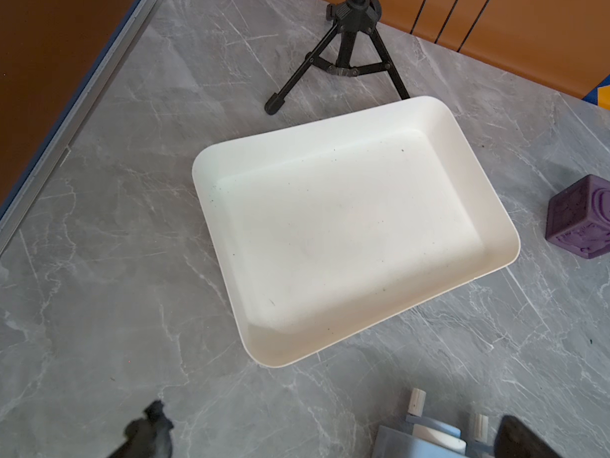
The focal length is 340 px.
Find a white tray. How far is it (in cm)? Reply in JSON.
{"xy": [354, 214], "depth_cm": 33.9}
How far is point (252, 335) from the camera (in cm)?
28.2
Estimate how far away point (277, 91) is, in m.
0.374
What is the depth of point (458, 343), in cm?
31.6
